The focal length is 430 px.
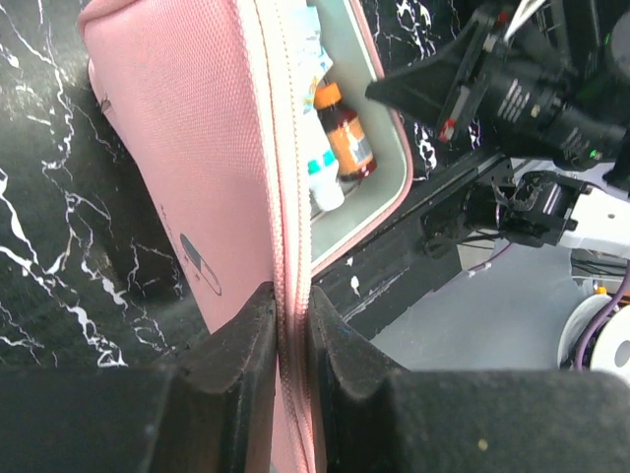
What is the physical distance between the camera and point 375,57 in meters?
0.418

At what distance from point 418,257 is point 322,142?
240mm

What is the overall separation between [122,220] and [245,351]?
33.2 cm

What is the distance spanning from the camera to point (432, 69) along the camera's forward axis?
0.366m

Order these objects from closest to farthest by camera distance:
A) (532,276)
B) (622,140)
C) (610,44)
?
(610,44) → (622,140) → (532,276)

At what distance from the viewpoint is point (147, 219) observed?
0.386 m

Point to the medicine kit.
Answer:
[183,148]

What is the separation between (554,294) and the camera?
0.814 m

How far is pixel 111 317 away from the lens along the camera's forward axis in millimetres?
381

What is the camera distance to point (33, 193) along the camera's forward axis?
0.334 metres

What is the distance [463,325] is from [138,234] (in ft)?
1.672

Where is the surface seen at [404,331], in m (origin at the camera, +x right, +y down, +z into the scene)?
(0.124, 0.133, 0.600)

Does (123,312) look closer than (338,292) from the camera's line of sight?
Yes

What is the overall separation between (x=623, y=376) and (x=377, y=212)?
2.519ft

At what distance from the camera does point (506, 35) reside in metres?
0.318

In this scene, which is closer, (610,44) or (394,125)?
(610,44)

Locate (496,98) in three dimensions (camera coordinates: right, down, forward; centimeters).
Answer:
(14.5, -11.0, 34.5)

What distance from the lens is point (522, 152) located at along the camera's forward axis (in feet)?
2.089
